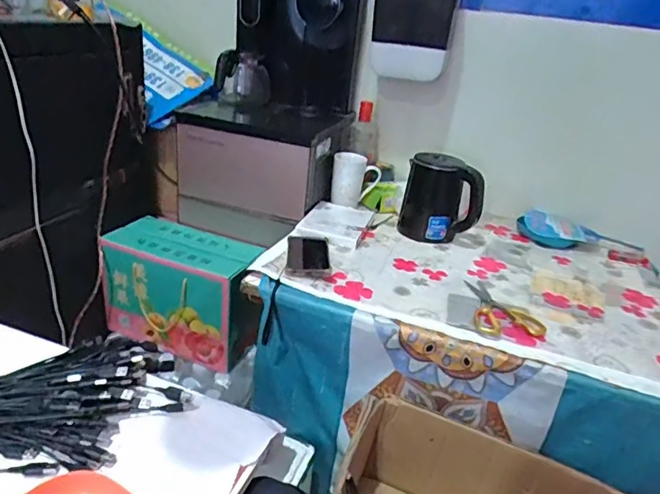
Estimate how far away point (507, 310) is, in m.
0.873
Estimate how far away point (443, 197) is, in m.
1.059
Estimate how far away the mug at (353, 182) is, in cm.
122.4
